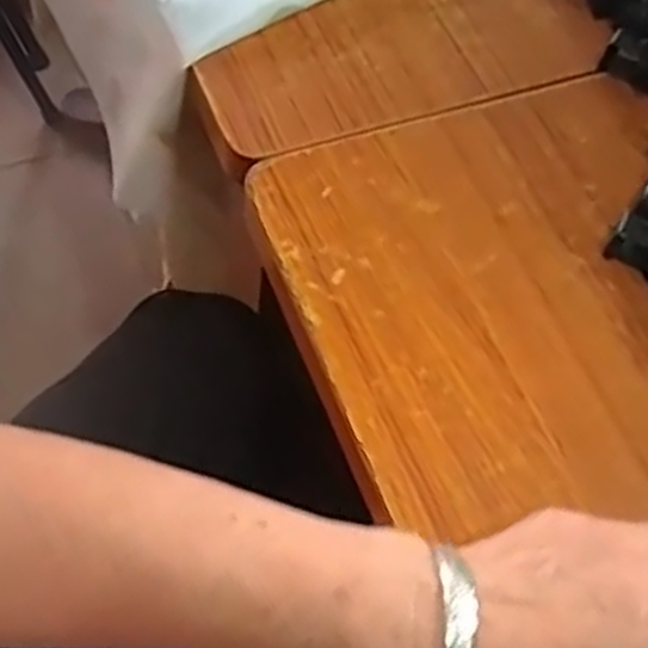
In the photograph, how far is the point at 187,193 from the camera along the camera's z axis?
3.530 feet

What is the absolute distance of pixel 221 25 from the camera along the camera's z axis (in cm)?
53.9

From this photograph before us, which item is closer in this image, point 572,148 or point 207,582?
point 207,582

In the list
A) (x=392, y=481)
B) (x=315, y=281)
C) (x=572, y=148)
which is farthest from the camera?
(x=572, y=148)

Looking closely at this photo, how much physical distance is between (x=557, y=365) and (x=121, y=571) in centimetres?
24.8

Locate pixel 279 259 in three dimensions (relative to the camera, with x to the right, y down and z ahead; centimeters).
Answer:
(-2.3, -3.4, 47.3)

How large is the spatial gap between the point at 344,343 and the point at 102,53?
11.56 inches

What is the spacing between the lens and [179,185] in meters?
1.069

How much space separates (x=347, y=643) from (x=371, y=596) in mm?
17

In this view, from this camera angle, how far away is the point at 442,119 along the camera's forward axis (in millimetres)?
525

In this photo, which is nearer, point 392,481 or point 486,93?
point 392,481

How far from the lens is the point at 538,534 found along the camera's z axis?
1.147ft

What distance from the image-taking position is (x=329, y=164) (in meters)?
0.505

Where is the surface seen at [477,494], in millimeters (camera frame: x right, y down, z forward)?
(70, 78, 424)

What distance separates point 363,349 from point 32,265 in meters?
0.771

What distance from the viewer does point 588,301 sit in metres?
0.482

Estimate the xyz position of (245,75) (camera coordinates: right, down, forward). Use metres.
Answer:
(-0.046, -0.144, 0.524)

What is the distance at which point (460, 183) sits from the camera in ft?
1.642

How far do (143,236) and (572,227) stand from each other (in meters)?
0.709

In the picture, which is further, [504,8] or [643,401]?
[504,8]

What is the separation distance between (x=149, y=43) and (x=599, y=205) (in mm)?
284

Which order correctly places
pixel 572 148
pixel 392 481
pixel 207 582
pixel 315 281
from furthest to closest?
pixel 572 148, pixel 315 281, pixel 392 481, pixel 207 582

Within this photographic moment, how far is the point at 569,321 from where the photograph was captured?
47.5 centimetres
